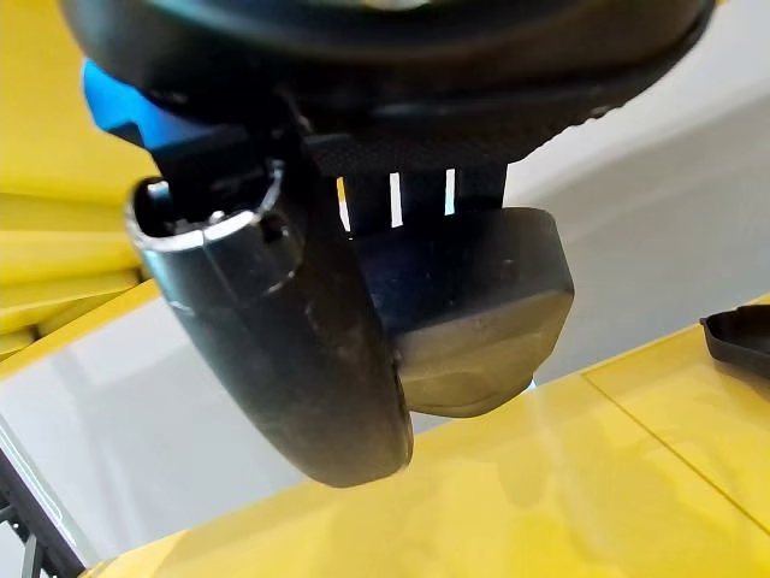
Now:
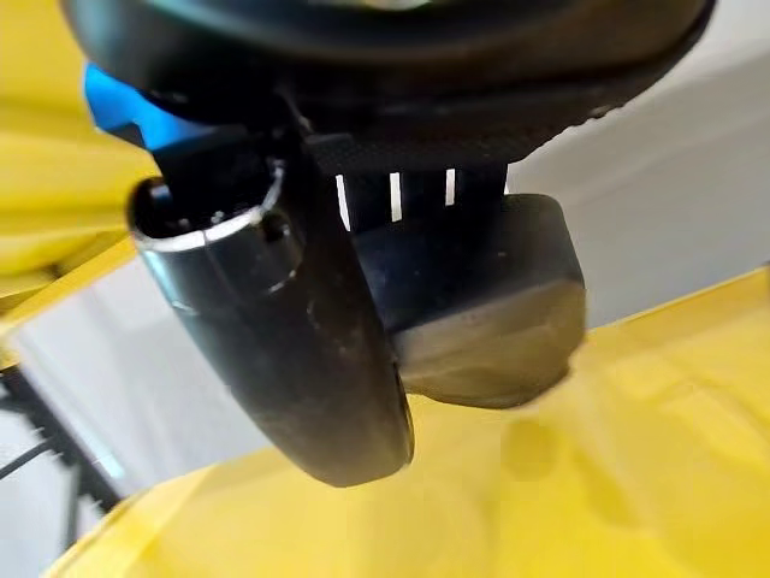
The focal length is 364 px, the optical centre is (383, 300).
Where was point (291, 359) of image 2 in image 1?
on the gripper
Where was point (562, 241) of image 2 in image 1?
on the gripper
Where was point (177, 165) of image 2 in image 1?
on the gripper
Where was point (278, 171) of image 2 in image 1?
on the gripper
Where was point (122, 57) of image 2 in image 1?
on the gripper
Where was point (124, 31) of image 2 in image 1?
on the gripper
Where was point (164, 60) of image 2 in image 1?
on the gripper
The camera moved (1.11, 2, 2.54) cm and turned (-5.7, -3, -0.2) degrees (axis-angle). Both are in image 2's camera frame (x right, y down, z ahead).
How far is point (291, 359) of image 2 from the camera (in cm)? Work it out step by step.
In image 1: it moves with the camera, so can't triangulate
Depth: about 6.0 cm
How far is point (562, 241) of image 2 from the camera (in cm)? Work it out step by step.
In image 1: it moves with the camera, so can't triangulate
Depth: about 9.1 cm
